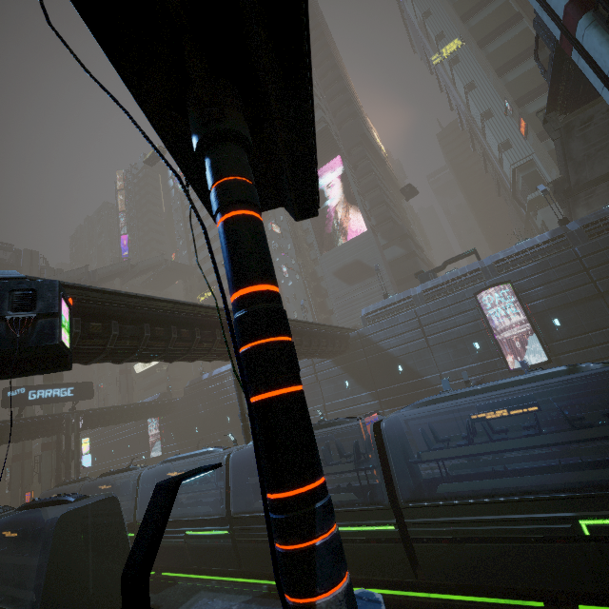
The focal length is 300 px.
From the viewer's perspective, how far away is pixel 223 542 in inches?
564

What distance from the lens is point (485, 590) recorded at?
936 cm

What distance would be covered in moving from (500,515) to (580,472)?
7.95 ft

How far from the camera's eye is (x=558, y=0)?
531 inches

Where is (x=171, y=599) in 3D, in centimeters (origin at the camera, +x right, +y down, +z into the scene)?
(-656, 1461, 1505)

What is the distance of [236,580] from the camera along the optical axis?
14.8 m

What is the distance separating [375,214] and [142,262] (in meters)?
41.9

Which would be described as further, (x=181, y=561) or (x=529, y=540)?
(x=181, y=561)

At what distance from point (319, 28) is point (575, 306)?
6703 centimetres

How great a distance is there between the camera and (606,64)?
40.7ft

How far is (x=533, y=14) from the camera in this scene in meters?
43.3

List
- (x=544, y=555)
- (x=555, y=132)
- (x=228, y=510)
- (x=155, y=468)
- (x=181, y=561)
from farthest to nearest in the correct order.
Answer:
(x=555, y=132)
(x=155, y=468)
(x=181, y=561)
(x=228, y=510)
(x=544, y=555)

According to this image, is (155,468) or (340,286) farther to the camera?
(340,286)

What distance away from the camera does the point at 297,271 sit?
51906 mm

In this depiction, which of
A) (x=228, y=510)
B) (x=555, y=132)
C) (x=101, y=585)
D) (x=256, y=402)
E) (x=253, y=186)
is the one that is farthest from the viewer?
(x=555, y=132)

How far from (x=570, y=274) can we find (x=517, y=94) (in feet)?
109

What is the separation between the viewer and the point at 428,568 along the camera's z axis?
31.8ft

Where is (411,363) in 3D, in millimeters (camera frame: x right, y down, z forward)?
(9712, 5309, 27625)

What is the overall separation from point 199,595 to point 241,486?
551cm

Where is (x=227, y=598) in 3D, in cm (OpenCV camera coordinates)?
(-349, 1339, 1389)

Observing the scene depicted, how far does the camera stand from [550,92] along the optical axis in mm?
19859

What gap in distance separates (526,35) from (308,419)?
61.9 metres

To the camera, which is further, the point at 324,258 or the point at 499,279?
the point at 324,258
